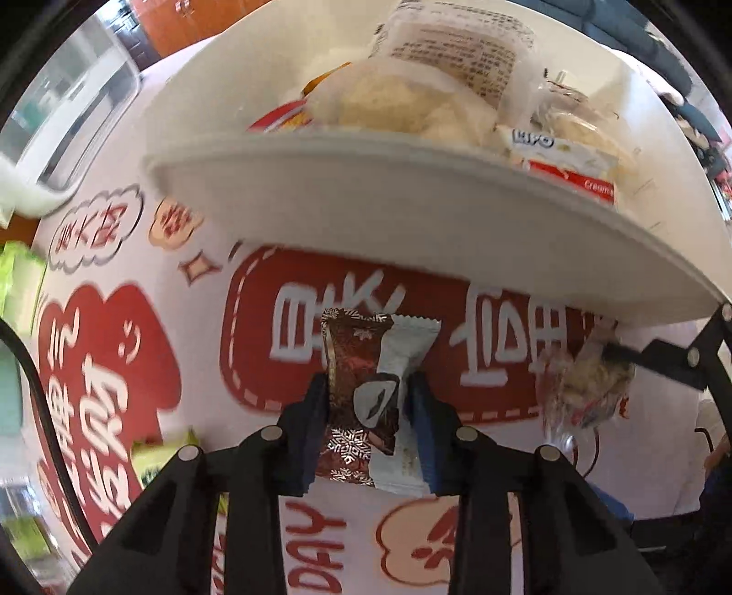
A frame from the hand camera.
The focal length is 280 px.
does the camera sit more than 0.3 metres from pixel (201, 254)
no

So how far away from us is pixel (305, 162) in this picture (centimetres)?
6.2 centimetres, roughly.

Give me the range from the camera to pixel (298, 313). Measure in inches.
Maybe 5.3 inches.

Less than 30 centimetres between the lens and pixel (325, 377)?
yes

